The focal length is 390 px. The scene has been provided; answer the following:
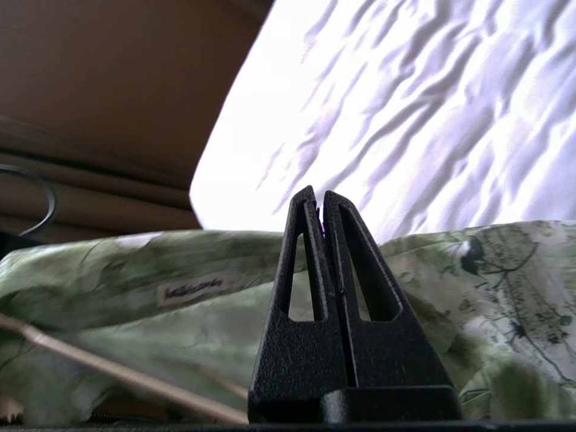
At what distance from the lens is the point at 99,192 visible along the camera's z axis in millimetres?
1427

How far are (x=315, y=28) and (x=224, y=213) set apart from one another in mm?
330

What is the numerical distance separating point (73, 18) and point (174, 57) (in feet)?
1.06

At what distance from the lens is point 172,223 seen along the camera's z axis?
1574 mm

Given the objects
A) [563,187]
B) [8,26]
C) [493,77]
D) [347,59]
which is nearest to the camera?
[563,187]

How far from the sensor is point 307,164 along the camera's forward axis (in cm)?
55.3

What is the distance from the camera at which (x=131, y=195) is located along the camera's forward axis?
1.50 m

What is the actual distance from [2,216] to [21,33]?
0.58m

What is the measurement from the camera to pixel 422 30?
1.471 ft

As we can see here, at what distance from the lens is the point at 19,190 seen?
127.5cm

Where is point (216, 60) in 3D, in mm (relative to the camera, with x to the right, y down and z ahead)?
(-268, -580, 1447)

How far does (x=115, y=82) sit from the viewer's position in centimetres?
134.5

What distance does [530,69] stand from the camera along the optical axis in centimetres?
34.9

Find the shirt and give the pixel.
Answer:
(506, 300)

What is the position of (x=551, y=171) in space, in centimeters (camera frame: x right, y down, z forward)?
(21.8, -3.7, 31.4)

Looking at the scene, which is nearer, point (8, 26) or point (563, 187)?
point (563, 187)

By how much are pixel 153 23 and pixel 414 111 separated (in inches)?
46.76

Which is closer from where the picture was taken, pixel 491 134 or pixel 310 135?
pixel 491 134
